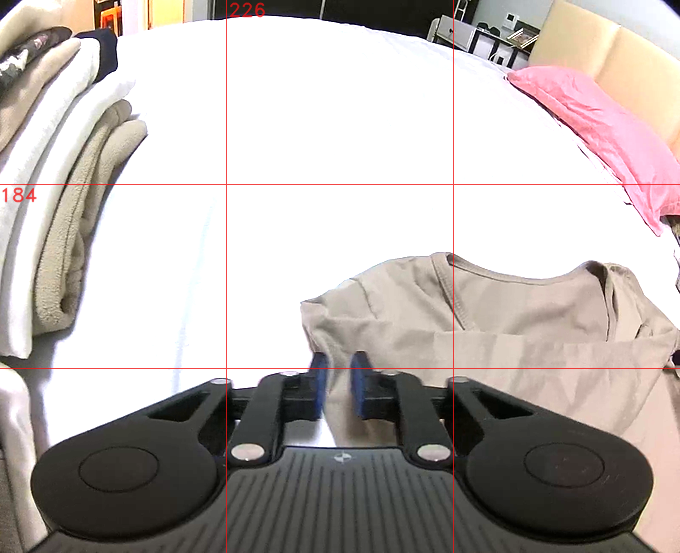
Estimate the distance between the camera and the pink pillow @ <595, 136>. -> 58.9 centimetres.
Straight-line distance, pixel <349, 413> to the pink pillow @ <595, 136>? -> 93.6 centimetres.
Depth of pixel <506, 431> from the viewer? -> 6.1 centimetres.
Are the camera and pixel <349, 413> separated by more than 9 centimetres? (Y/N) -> Y.
